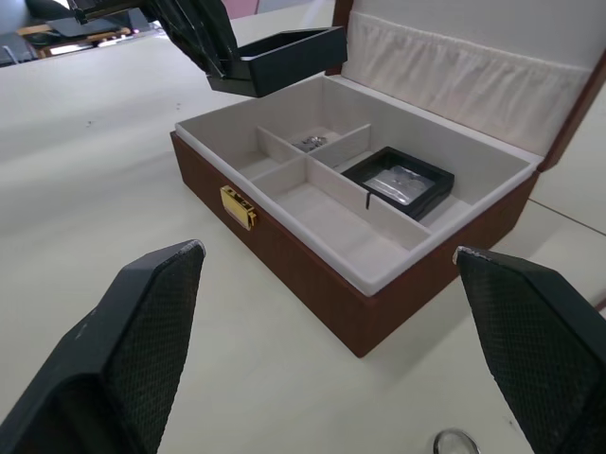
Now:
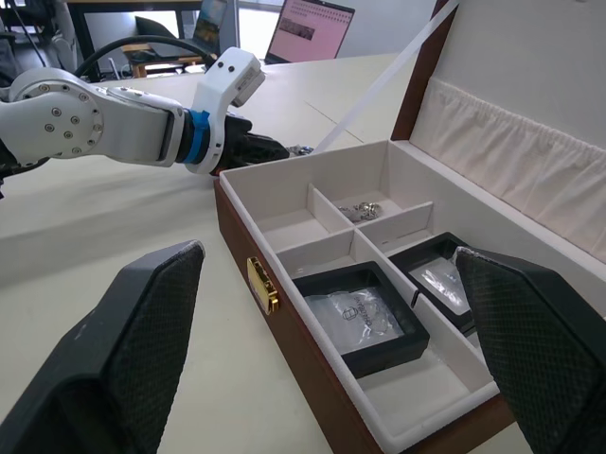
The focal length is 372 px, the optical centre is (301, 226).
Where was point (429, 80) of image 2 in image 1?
[350, 14]
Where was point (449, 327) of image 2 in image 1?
[399, 215]
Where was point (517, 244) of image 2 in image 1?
[443, 142]
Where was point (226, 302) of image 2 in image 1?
[206, 236]
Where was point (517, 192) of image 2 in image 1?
[438, 100]
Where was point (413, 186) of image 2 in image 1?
[351, 114]
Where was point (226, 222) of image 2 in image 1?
[191, 170]
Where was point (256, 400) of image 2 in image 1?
[252, 303]
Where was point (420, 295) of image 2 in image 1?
[372, 195]
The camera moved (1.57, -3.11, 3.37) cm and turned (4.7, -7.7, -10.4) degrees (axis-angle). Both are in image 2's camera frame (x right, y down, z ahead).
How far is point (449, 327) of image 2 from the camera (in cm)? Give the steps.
Same point in image 1: (399, 215)
Lens distortion: small
With the camera's turn undone = (399, 215) rotated by (-4.7, 7.7, 10.4) degrees = (452, 269)
Parallax in y = 269 − 327 = -58 px
Pixels from centre = 269 − 226 = 43 px
Depth = (focal length × move down − pixels from centre × move ahead) / parallax = (372 × (-3.11) − 43 × 3.37) / (-58) = (-1156.92 − 144.91) / (-58) = -1301.83 / (-58) = 22.4 cm
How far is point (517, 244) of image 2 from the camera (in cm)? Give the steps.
Same point in image 1: (443, 142)
Lens distortion: small
With the camera's turn undone = (443, 142) rotated by (-4.7, 7.7, 10.4) degrees = (512, 202)
Parallax in y = 202 − 244 = -42 px
Pixels from centre = 202 − 226 = -24 px
Depth = (focal length × move down − pixels from centre × move ahead) / parallax = (372 × (-3.11) − (-24) × 3.37) / (-42) = (-1156.92 − (-80.88)) / (-42) = -1076.04 / (-42) = 25.6 cm
